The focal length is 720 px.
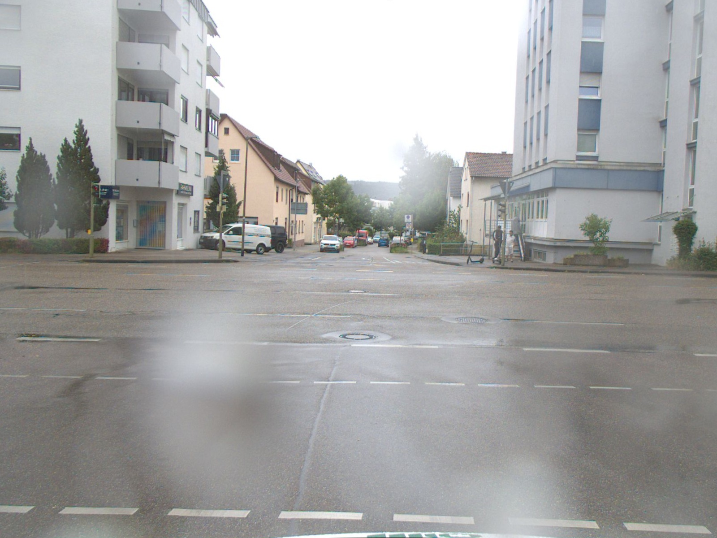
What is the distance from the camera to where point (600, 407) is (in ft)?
25.5

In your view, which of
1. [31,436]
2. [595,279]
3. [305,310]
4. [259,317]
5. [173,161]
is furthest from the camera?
[173,161]

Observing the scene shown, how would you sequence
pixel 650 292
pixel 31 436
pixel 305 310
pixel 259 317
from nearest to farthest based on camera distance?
pixel 31 436
pixel 259 317
pixel 305 310
pixel 650 292

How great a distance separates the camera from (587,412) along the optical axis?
7.56 metres

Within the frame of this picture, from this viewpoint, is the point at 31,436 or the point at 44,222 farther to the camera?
the point at 44,222

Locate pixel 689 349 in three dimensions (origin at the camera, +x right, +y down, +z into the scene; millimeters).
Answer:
(5899, 1366, 12683)

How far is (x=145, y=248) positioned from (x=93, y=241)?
875 centimetres

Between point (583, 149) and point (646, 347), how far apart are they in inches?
1031

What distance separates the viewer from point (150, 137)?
131ft

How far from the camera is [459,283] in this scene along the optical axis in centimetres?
2387

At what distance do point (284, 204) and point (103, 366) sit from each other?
63.6 metres

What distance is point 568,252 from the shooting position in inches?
1472

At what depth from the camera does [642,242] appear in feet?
121

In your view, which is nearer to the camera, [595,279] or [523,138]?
[595,279]

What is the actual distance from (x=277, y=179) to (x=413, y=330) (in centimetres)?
5428

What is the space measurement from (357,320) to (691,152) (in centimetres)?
2422

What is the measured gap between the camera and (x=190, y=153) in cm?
4372

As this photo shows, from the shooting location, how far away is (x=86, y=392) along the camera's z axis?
860 centimetres

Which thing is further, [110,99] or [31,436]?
[110,99]

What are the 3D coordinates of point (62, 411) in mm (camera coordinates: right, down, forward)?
(-2986, 1376, 7444)

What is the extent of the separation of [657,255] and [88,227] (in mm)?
27735

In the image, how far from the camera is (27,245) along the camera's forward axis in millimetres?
32016

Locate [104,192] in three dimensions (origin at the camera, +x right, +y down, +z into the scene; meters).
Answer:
(-12.23, -3.52, 35.40)
